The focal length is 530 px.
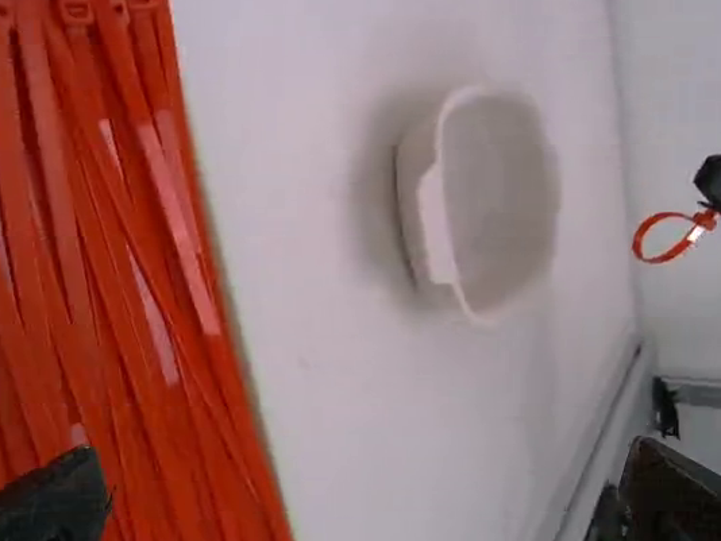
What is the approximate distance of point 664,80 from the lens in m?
0.829

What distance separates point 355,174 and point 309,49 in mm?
66

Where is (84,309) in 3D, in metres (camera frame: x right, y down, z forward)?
(-0.083, 0.012, 0.158)

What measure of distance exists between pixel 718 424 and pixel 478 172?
2.529 ft

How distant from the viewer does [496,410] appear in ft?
1.409

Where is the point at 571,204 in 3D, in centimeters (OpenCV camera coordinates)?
(25.2, -7.9, 62.8)

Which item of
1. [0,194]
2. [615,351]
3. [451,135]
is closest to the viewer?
[0,194]

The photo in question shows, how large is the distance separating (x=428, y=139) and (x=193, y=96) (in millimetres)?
126

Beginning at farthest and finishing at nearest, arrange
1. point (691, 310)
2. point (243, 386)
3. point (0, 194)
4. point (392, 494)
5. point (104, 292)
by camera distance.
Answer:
point (691, 310)
point (392, 494)
point (243, 386)
point (104, 292)
point (0, 194)

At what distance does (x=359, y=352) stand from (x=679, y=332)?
2.732 feet

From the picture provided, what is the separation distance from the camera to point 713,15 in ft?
2.542

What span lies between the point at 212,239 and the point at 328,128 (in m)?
0.101

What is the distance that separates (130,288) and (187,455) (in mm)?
64

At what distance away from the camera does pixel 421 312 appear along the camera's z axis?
338 millimetres

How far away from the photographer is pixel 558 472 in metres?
0.554

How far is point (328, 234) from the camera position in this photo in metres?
0.265

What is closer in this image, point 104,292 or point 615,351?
point 104,292

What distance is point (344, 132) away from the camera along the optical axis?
0.278 meters

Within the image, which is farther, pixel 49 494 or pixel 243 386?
pixel 243 386

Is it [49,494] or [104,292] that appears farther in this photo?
[104,292]

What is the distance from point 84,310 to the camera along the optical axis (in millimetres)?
158

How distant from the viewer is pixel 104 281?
0.535 feet

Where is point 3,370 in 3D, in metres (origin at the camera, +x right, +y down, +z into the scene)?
(-0.097, 0.027, 0.141)
